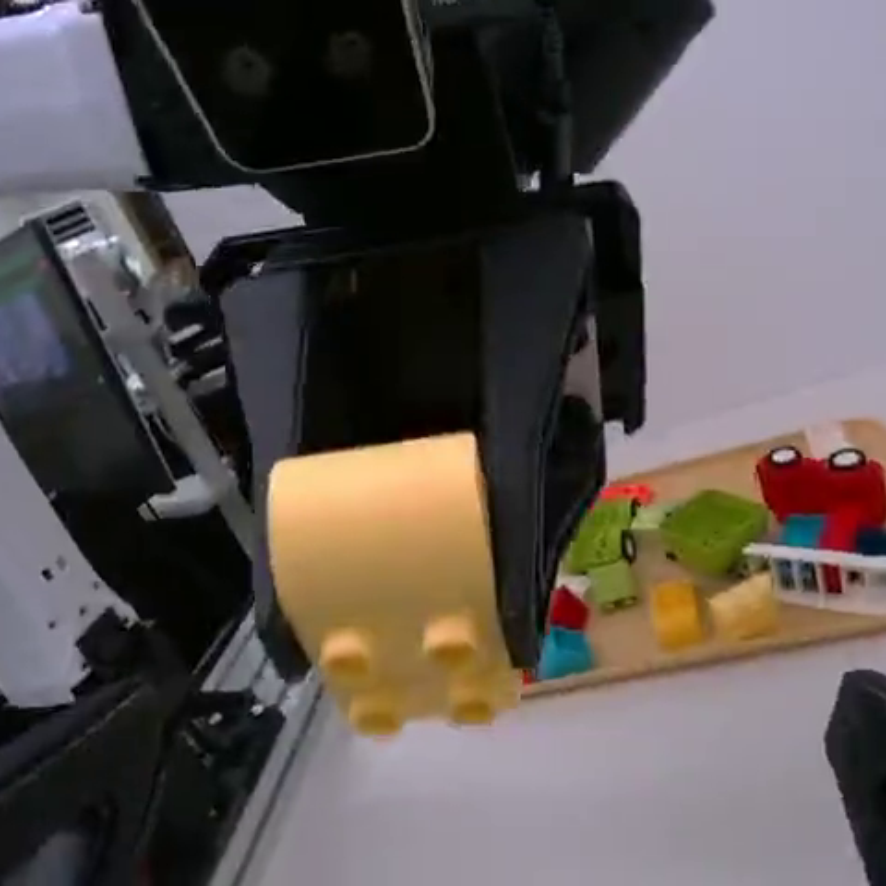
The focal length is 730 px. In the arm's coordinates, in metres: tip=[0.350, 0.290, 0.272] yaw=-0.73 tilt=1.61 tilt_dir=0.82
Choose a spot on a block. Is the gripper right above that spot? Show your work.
Block: at (394, 563)
Spot straight below the gripper: below the image
Offset right in the image: about -0.010 m
Offset up in the image: about 0.017 m
Image right, in the arm's axes = (cos(yaw), sin(yaw)) = (cos(-0.73), sin(-0.73)) = (0.745, -0.667)
Image up, in the arm's axes = (-sin(yaw), cos(yaw)) = (0.667, 0.745)
Move = offset right * image right + offset up * image up = -0.010 * (0.745, -0.667) + 0.017 * (0.667, 0.745) = (0.004, 0.019) m
Target = tip + move = (0.350, 0.290) + (0.004, 0.019) = (0.354, 0.309) m
Length of the move = sqrt(0.004^2 + 0.019^2) = 0.019 m
Lined up (within 0.02 m)? 0.019 < 0.02, so yes
